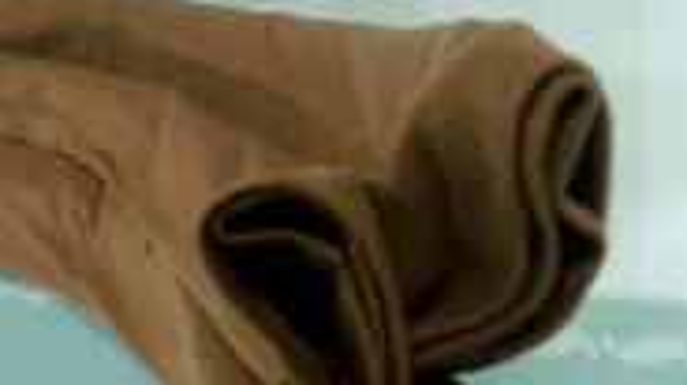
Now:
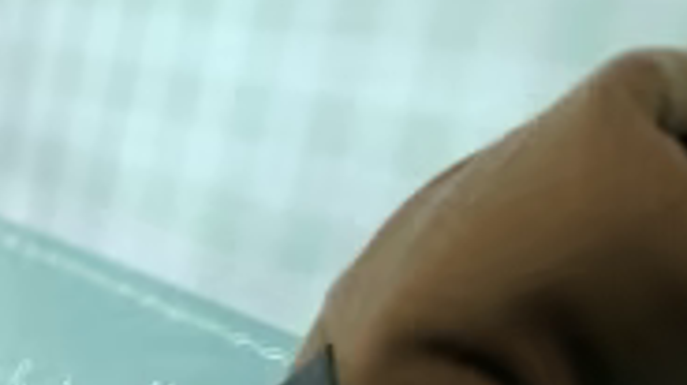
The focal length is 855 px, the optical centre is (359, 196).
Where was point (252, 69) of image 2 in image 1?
out of view
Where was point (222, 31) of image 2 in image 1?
out of view
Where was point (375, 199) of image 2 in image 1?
out of view
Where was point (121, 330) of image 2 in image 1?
out of view
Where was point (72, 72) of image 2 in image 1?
out of view
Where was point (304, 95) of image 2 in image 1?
out of view
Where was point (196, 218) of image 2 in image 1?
out of view
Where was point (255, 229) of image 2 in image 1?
out of view
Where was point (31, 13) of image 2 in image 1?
out of view
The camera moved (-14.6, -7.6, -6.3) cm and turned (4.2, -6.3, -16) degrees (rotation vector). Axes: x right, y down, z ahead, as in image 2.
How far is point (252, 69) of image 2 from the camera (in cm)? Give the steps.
Match in image 1: out of view, so can't triangulate
Depth ≈ 61.7 cm
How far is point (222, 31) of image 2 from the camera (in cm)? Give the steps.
Match in image 1: out of view, so can't triangulate
Depth ≈ 63.4 cm
